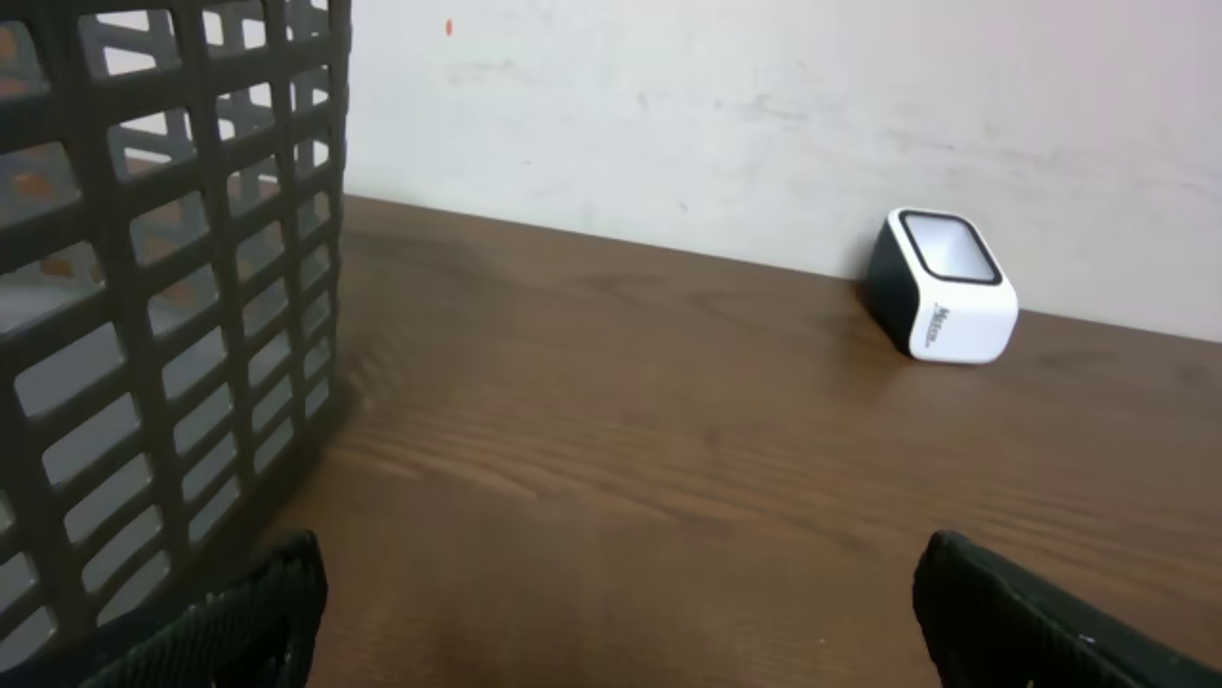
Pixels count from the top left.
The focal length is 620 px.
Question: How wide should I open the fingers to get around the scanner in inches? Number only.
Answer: 5.1

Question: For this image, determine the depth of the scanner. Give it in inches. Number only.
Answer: 18.2

